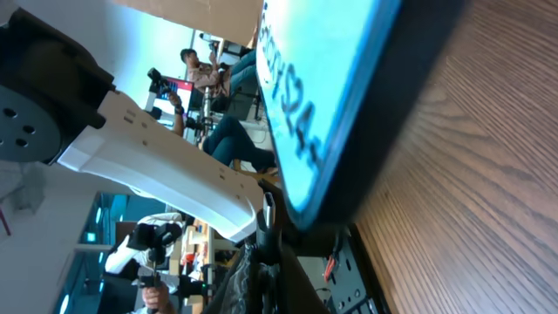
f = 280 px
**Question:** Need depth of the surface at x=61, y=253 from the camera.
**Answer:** about 432.0 cm

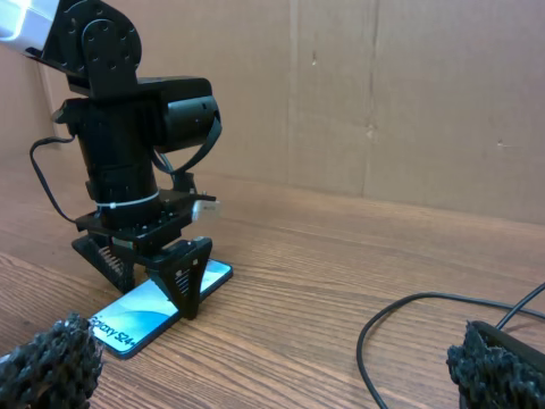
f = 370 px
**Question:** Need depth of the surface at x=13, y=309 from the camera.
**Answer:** about 40.9 cm

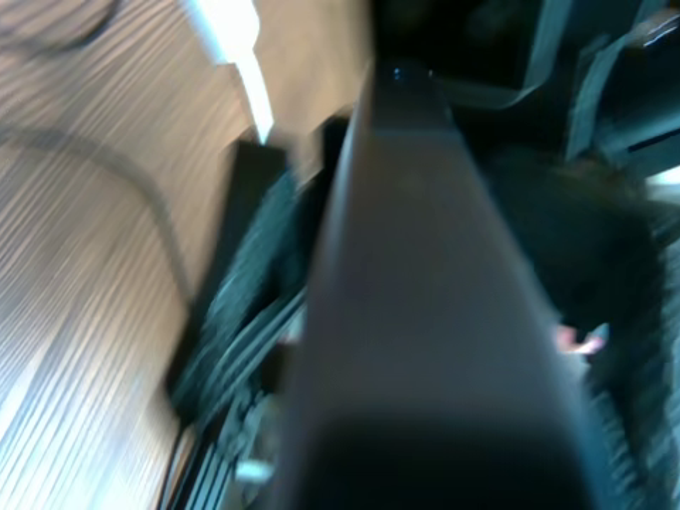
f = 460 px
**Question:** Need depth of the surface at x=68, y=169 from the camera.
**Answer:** about 31.3 cm

